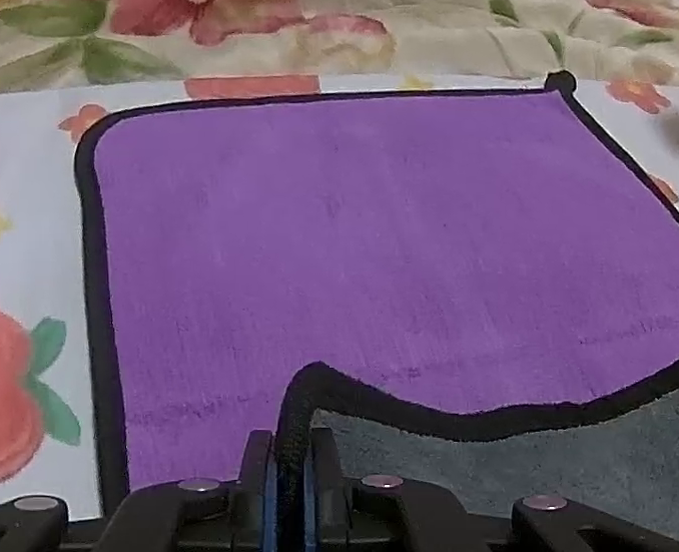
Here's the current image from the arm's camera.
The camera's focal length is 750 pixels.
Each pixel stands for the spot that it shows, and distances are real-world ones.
[INFO] point-to-point distance pixel (149, 435)–pixel (139, 291): 6.6 cm
[INFO] point-to-point distance pixel (368, 320)–pixel (563, 109): 22.9 cm
[INFO] pixel (36, 136) depth from viewpoint: 34.2 cm
[INFO] extra depth of pixel (139, 291) over pixel (149, 435): 4.6 cm
